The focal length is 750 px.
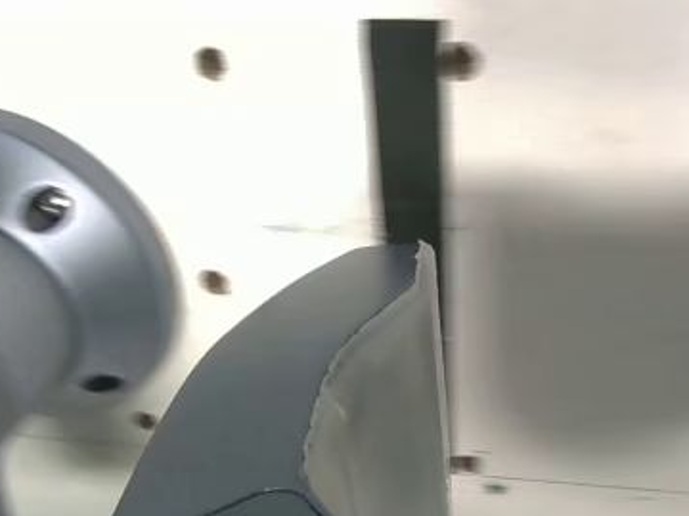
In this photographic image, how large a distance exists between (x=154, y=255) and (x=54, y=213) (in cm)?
2.9

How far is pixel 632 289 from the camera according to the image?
20.4cm

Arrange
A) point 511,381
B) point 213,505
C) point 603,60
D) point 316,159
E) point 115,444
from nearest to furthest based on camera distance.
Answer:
point 213,505, point 603,60, point 316,159, point 511,381, point 115,444

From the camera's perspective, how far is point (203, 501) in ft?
0.248

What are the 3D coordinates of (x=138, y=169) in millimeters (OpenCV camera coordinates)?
(-58, -25, 221)

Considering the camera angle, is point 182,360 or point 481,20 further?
point 182,360

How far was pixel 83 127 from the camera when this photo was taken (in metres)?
0.219

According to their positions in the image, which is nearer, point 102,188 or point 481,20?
point 481,20

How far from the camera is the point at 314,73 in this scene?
0.642 ft

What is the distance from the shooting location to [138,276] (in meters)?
0.227

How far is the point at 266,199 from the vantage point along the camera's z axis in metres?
0.217

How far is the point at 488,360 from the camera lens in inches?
8.92

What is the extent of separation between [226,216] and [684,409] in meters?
0.151

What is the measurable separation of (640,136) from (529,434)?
0.344 feet

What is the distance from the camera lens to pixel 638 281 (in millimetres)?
203

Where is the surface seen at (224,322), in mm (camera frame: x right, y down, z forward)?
(-37, 21, 241)

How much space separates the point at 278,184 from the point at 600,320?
0.328 feet

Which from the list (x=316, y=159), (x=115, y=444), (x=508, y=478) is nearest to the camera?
(x=316, y=159)

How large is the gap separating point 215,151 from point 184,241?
0.032 metres

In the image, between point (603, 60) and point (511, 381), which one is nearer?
point (603, 60)

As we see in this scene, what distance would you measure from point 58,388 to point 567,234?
0.162 metres

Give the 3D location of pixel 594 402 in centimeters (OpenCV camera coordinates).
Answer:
(7.8, 4.5, 22.6)

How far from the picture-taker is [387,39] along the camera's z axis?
0.187 metres
